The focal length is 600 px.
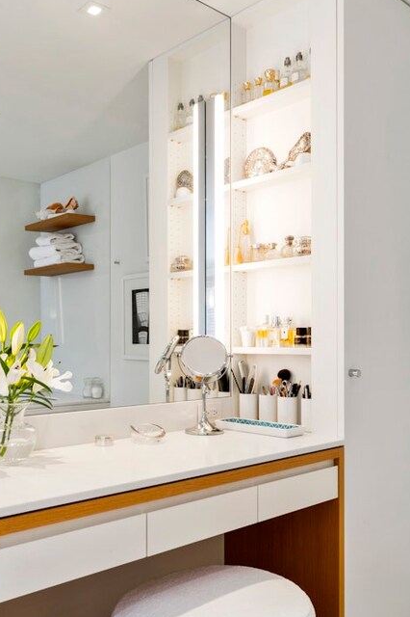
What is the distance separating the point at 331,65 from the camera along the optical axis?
2.21 m

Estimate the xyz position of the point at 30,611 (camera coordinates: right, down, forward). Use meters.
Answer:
(-0.56, 0.98, 1.84)

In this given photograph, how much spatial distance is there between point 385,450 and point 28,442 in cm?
137

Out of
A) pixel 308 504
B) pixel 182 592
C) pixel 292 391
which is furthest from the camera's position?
pixel 292 391

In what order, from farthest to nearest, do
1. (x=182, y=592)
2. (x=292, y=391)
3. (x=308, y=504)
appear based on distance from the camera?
1. (x=292, y=391)
2. (x=308, y=504)
3. (x=182, y=592)

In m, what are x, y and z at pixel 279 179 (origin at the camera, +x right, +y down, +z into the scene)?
(0.29, -0.51, 2.43)

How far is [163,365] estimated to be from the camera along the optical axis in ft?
7.37

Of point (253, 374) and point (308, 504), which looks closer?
point (308, 504)

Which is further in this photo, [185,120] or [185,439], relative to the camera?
[185,120]

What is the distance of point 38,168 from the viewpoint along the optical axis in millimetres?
1943

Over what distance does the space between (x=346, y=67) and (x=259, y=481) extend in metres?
1.47

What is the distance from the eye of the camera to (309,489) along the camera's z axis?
6.32 ft

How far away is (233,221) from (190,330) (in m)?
0.51

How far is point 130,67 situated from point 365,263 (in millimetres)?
1136

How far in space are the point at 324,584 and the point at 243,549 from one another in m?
0.41

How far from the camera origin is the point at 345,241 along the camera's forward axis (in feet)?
7.02

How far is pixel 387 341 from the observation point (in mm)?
2336

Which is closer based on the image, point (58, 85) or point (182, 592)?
point (182, 592)

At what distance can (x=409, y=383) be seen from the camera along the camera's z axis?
2447 mm

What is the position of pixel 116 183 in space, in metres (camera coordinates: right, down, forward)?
(-0.32, -0.45, 2.16)

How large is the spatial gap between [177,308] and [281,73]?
1.05 meters

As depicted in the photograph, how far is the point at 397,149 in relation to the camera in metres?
2.43

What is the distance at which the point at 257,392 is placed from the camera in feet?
8.21
